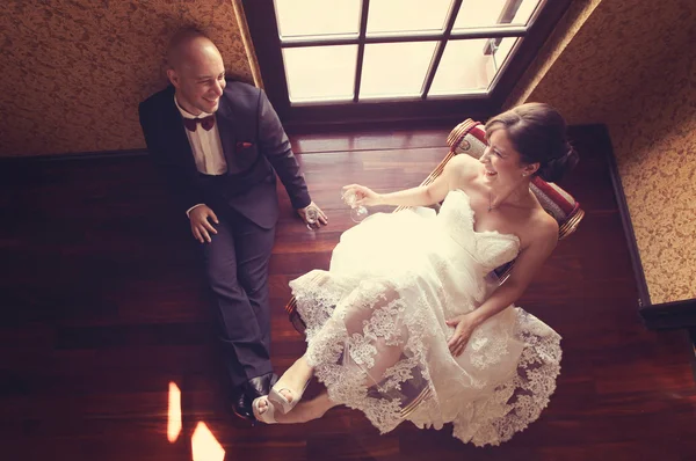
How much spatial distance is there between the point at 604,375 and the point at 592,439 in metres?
0.31

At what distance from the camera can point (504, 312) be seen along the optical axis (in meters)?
1.87

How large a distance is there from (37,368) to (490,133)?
2273 millimetres

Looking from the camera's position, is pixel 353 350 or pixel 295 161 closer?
pixel 353 350

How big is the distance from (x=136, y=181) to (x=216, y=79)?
1153 millimetres

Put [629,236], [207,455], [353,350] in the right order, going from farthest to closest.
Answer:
[629,236] → [207,455] → [353,350]

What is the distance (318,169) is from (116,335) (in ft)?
4.34

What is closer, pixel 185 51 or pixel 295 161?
pixel 185 51

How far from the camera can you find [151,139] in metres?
2.01

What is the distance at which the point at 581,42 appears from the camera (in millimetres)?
2137

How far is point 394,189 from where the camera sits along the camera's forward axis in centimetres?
261

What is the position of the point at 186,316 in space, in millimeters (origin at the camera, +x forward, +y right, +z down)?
(2354, -796, 425)

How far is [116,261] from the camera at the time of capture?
2.47 meters

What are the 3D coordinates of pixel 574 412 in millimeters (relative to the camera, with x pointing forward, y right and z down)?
(2230, 1058, 852)

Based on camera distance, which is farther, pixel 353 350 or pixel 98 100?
pixel 98 100

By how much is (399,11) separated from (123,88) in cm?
129

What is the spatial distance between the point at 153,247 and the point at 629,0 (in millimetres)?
2448

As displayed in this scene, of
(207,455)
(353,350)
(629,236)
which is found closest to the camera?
(353,350)

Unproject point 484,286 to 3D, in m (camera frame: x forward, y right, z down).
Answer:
(1.85, 0.53, 0.22)

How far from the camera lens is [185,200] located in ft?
7.14

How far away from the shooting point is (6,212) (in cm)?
256

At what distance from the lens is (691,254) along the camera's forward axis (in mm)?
2219

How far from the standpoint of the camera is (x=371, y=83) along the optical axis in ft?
8.43
